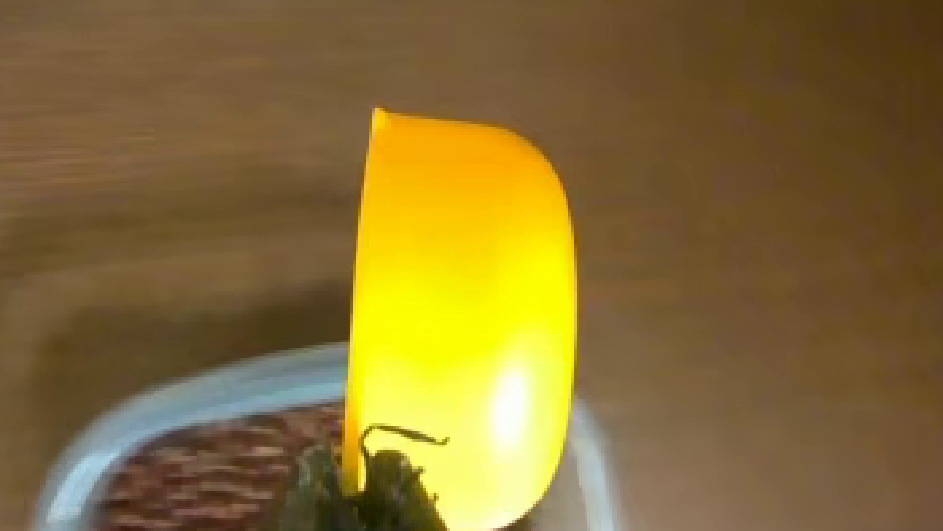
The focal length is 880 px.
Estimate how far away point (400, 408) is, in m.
0.110
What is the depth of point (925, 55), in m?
0.380
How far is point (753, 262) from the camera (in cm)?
35.3
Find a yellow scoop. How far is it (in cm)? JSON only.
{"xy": [462, 292], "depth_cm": 11.3}
